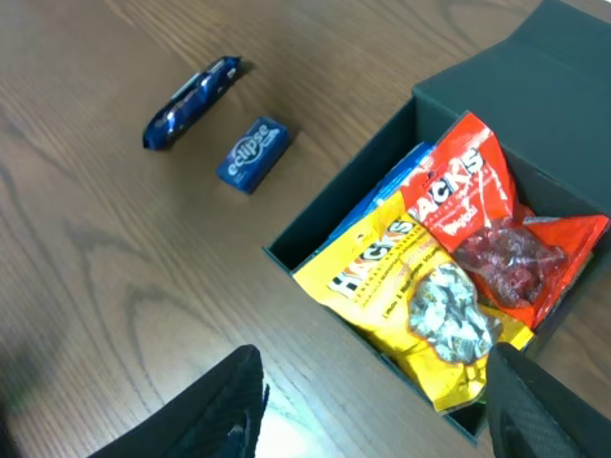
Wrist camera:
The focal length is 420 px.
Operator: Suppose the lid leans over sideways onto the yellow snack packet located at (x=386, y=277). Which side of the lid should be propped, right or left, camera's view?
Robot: left
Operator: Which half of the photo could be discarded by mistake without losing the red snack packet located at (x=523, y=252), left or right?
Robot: left
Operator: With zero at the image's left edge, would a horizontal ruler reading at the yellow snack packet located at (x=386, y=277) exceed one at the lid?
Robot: no
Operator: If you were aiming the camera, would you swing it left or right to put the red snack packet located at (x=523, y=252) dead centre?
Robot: right
